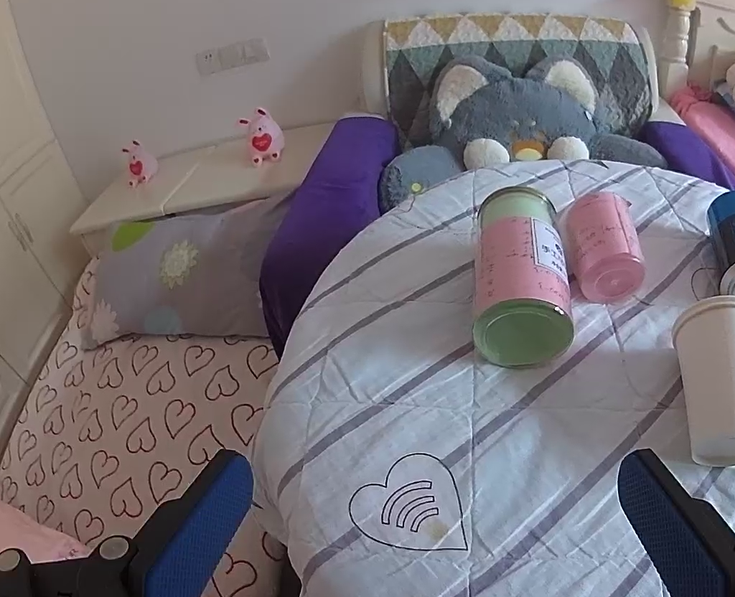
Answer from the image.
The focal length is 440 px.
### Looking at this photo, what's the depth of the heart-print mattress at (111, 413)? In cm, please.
90.5 cm

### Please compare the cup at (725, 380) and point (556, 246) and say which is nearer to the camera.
The cup at (725, 380)

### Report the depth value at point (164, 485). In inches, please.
29.5 in

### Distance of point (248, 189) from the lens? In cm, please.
112.0 cm

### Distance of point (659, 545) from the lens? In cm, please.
7.1 cm

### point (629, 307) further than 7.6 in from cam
Yep

